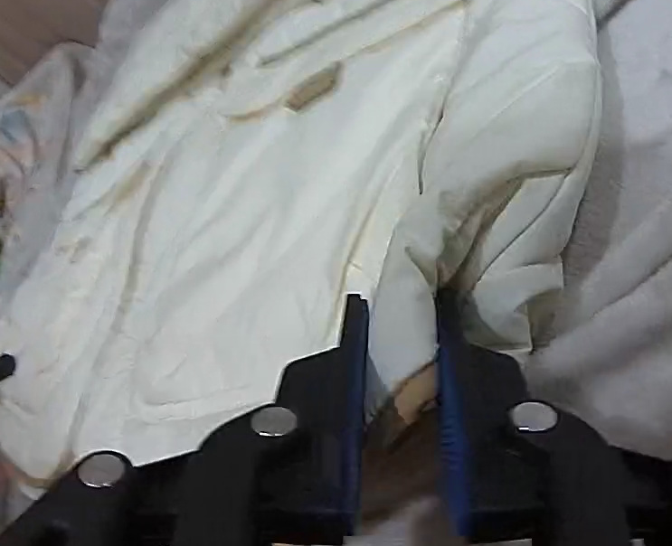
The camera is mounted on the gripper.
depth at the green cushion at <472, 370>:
no green cushion visible
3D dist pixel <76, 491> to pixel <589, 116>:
5.0 inches
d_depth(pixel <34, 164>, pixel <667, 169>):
29.6 inches
